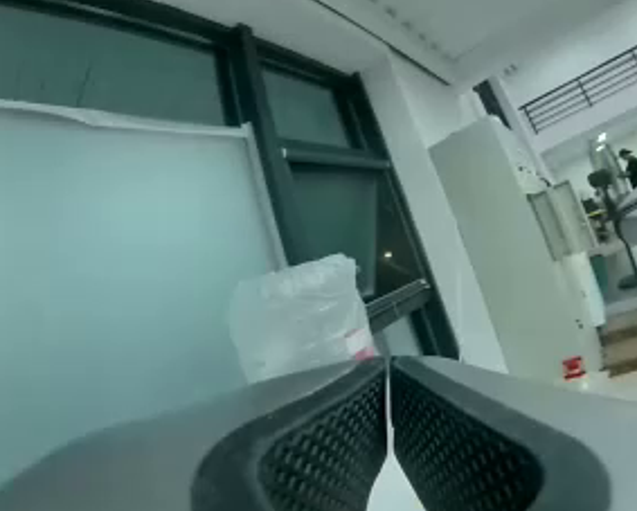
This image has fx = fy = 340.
By how much does the camera's distance to point column 480, row 25 exceed its distance to point column 518, row 350? Answer in a sentence.
Point column 480, row 25 is farther from the camera than point column 518, row 350 by 1.7 ft.

what is distance of the bottle at column 302, row 314 to the camera
Answer in a sentence.
From where the picture was taken, the bottle at column 302, row 314 is about 2.0 ft away.

Which one's nearer, point column 426, row 345 or point column 469, row 163? Answer in a sentence.
Measured from the camera, the closer of point column 426, row 345 and point column 469, row 163 is point column 469, row 163.

